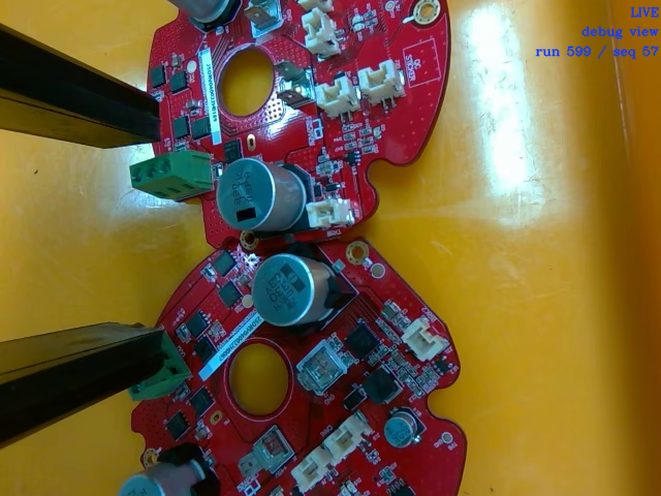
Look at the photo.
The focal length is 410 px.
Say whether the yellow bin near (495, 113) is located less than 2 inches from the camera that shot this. No
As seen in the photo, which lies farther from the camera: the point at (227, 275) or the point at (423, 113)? The point at (227, 275) is deeper.
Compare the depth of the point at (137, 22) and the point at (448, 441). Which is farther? It would be the point at (137, 22).
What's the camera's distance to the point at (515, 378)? Approximately 3.8 inches.
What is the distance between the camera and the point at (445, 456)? Close to 3.4 inches.
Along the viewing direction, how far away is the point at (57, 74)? It's roughly 2.9 inches from the lens.
